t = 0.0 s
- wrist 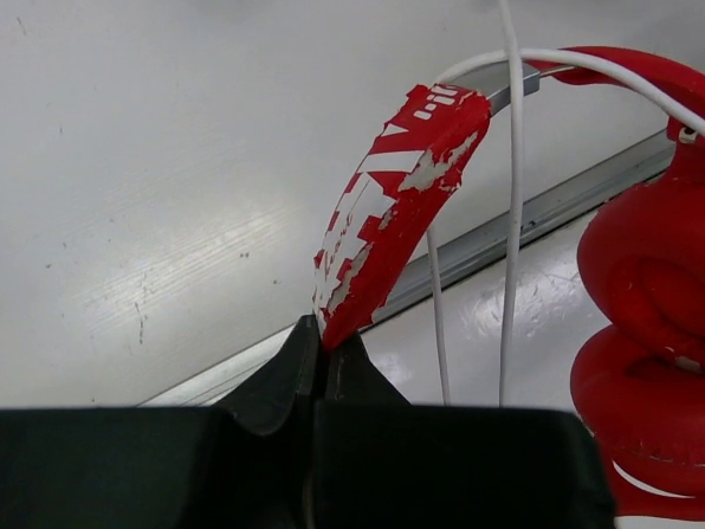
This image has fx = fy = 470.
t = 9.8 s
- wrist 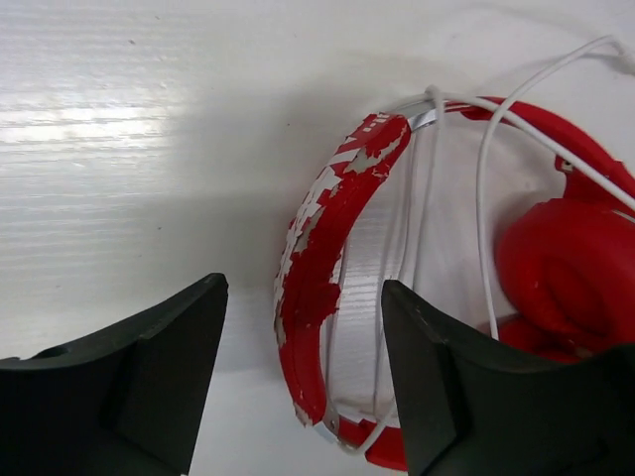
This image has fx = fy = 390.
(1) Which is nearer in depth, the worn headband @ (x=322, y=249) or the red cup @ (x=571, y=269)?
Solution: the worn headband
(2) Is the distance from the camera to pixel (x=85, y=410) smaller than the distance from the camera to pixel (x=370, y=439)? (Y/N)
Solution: Y
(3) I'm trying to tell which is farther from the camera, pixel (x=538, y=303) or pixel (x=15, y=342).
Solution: pixel (x=538, y=303)
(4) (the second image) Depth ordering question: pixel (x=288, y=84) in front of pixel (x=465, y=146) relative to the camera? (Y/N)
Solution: Y
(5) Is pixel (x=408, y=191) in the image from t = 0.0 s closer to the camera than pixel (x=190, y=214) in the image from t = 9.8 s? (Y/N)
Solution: Y
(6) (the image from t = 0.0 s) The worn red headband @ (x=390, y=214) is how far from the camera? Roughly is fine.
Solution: ~10 cm
